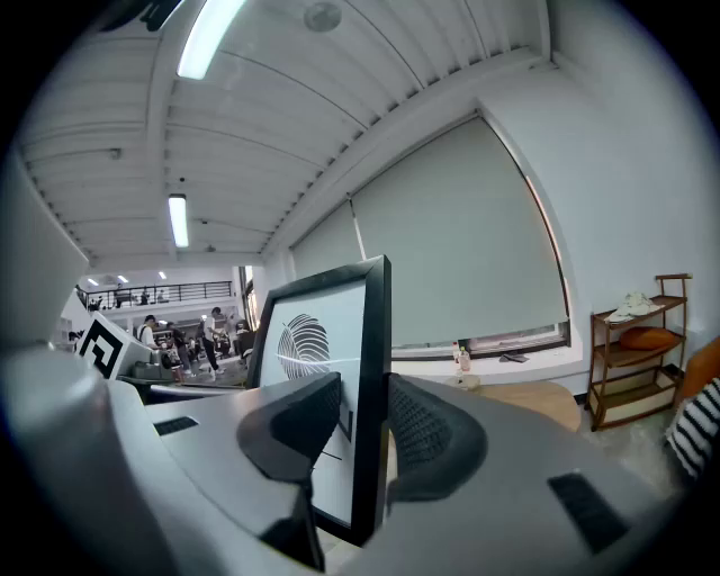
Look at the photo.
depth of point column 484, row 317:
1.46 m
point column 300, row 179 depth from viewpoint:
2.40 m
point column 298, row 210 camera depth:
2.86 m
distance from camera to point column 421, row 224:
1.83 m
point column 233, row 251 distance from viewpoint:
3.78 m
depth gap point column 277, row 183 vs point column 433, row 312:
0.53 m
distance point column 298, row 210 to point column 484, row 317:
3.22 m
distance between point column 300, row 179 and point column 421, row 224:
2.02 m
